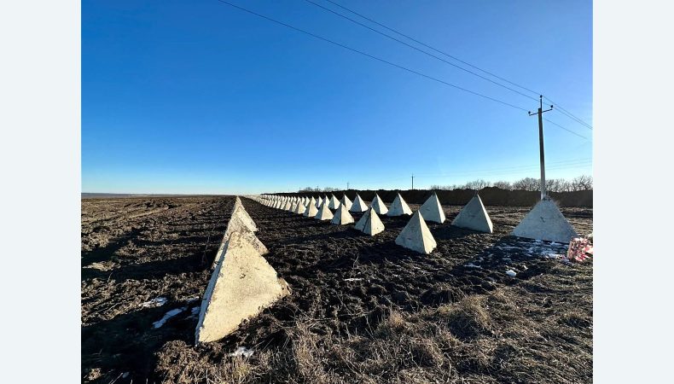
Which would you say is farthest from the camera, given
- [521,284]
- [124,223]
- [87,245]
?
[124,223]

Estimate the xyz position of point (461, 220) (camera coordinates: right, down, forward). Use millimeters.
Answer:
(5983, 1377, 11203)

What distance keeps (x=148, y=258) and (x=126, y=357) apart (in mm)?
5320

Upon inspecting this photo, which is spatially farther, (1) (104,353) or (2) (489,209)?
(2) (489,209)

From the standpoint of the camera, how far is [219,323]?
307 centimetres

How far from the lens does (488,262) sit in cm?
628

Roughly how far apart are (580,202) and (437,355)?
36.8m

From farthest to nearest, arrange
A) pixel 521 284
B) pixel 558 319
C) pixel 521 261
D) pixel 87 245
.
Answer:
1. pixel 87 245
2. pixel 521 261
3. pixel 521 284
4. pixel 558 319

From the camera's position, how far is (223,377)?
2.27 metres

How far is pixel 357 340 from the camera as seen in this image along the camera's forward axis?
293cm

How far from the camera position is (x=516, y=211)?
21016 millimetres

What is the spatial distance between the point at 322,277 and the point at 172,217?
18312 millimetres

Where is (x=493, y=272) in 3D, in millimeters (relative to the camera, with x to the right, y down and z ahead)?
(3683, 1897, 5469)

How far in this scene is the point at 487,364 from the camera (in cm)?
247

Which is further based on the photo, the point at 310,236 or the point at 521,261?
the point at 310,236

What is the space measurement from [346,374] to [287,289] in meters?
2.24

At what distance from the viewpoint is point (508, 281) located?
5.00 m

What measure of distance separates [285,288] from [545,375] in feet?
11.9

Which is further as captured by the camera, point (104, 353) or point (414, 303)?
point (414, 303)

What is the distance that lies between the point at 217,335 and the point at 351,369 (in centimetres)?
179

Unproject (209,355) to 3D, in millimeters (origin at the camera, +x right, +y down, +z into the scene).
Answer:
(-1465, 1877, 2670)

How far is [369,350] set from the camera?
268cm

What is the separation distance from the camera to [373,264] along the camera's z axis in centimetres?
617
